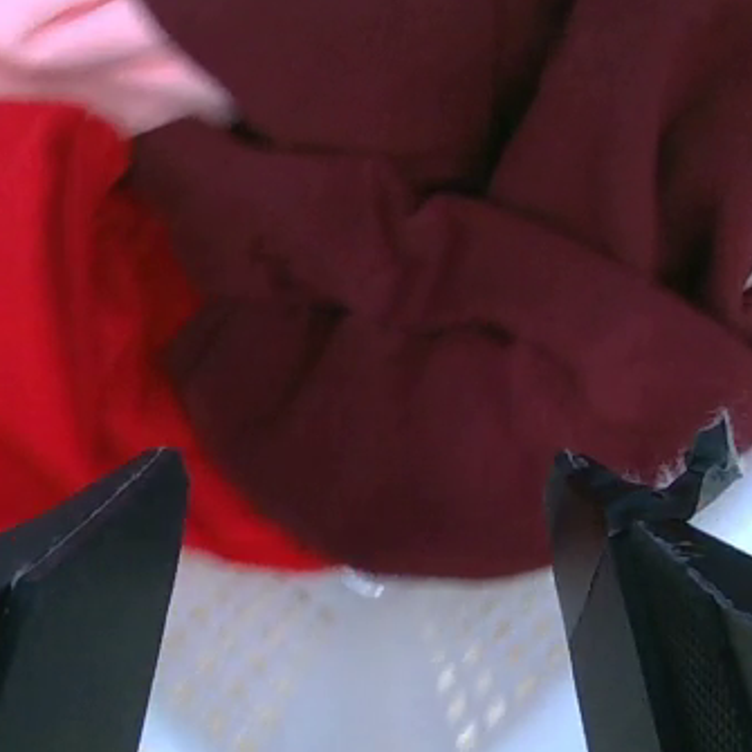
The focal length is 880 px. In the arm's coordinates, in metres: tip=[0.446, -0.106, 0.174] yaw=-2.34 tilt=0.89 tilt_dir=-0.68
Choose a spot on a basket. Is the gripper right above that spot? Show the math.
Basket: at (353, 728)
Where the gripper would land: (399, 446)
Error right in the image: about -0.013 m
Error up in the image: about -0.078 m
Image right, in the arm's axes = (cos(yaw), sin(yaw)) = (cos(-2.34), sin(-2.34)) = (-0.696, -0.718)
Image up, in the arm's axes = (-sin(yaw), cos(yaw)) = (0.718, -0.696)
Move = error right * image right + error up * image up = -0.013 * (-0.696, -0.718) + (-0.078) * (0.718, -0.696) = (-0.047, 0.064) m
Target = tip + move = (0.446, -0.106) + (-0.047, 0.064) = (0.399, -0.042) m
Distance to move = sqrt((-0.047)^2 + 0.064^2) = 0.079 m
Lined up (within 0.02 m)? 0.079 >= 0.02, so no
